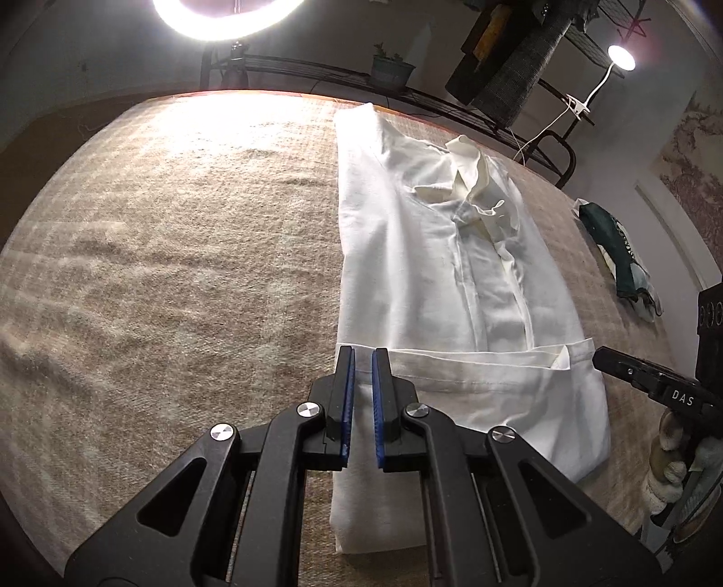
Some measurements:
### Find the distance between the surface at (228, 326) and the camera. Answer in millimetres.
135

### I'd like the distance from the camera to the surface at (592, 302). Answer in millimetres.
259

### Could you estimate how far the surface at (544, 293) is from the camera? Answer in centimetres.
21.9

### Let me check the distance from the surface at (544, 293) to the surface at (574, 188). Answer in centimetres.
154.4

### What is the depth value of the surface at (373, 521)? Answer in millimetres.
95

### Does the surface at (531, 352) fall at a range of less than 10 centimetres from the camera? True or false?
false

